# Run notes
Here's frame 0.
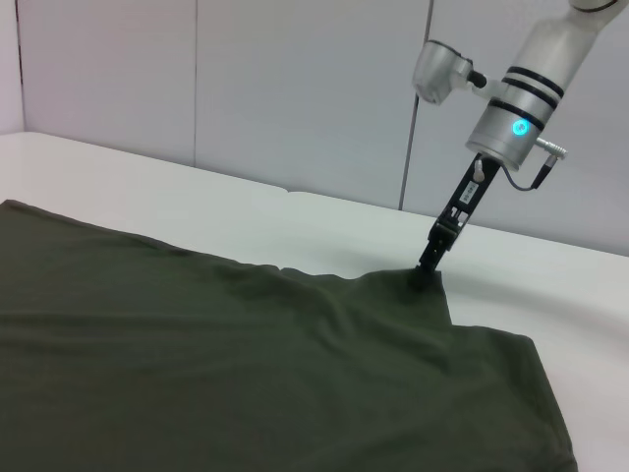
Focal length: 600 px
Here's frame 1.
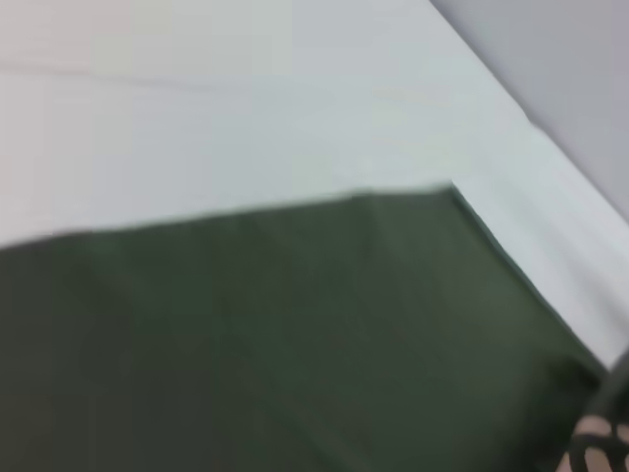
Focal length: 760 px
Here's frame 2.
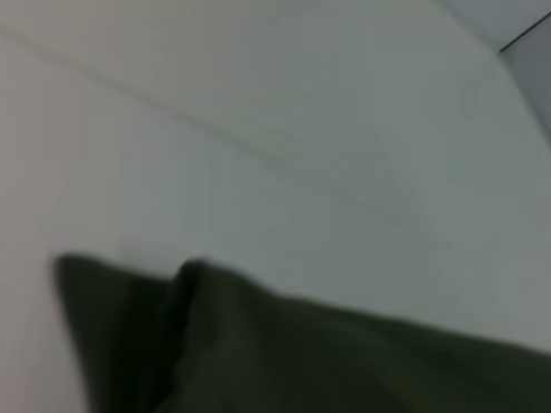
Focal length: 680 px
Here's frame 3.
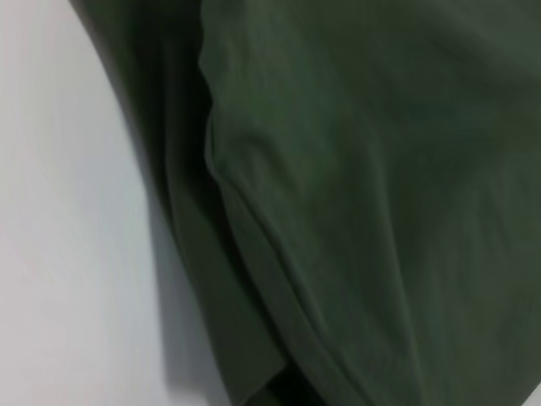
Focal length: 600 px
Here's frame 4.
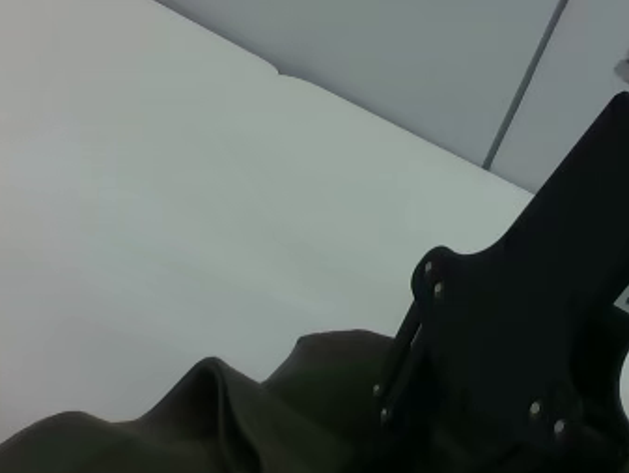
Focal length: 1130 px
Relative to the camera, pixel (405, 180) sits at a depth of 784 mm.
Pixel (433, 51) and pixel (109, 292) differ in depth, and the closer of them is pixel (109, 292).
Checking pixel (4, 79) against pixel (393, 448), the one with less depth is pixel (393, 448).
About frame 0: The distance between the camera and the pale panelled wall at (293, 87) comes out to 907 mm.
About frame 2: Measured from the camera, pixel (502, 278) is 596 mm away.
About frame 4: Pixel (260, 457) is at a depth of 363 mm.
